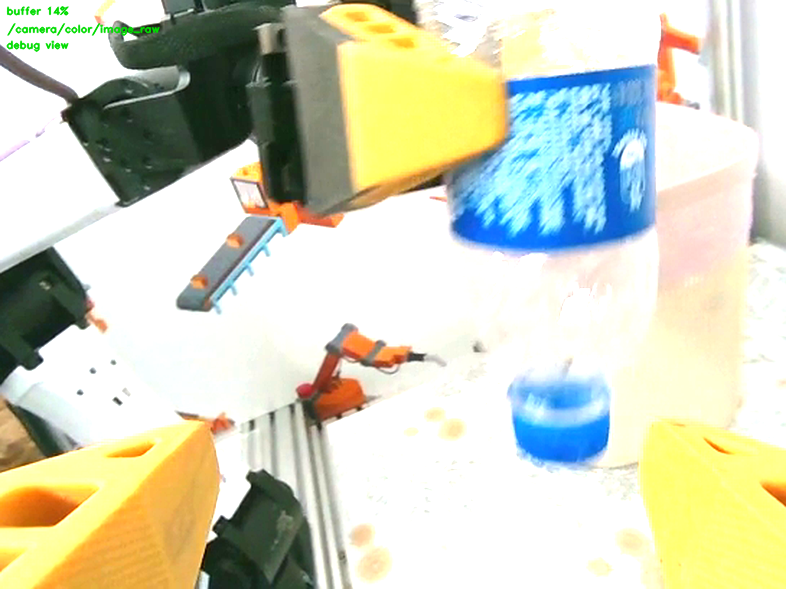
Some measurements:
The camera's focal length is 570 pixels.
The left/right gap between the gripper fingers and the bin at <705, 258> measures 23cm to the right.
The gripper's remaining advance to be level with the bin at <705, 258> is 34cm.
